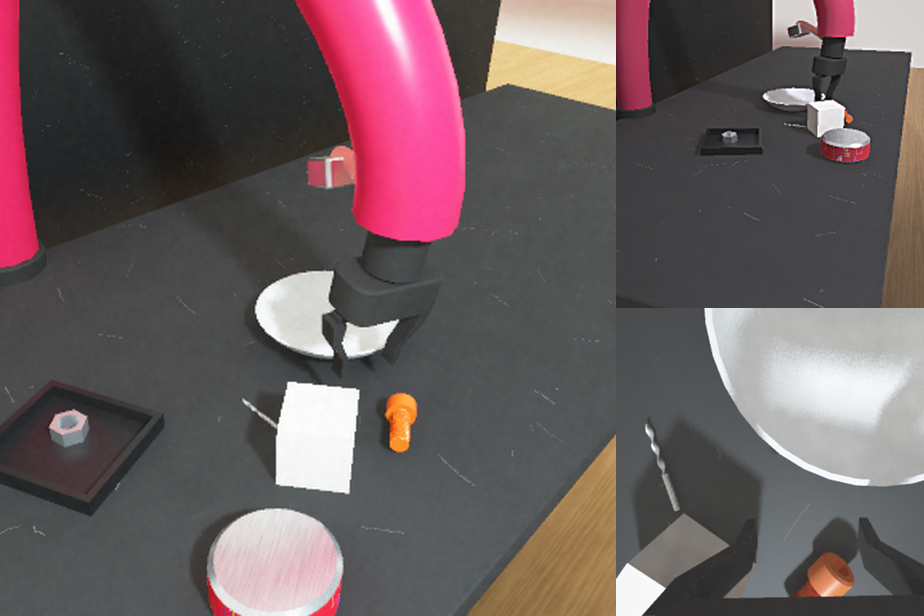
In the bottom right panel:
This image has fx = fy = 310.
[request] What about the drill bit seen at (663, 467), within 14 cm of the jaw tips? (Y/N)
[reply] Y
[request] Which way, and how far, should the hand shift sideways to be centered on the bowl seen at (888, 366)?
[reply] Roughly 4.1 cm to the right.
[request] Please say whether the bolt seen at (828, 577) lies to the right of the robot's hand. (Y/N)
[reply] Y
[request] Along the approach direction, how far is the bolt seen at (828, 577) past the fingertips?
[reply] The bolt seen at (828, 577) is 0.8 cm ahead.
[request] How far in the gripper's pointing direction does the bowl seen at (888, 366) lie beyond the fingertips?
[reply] 3.5 cm forward.
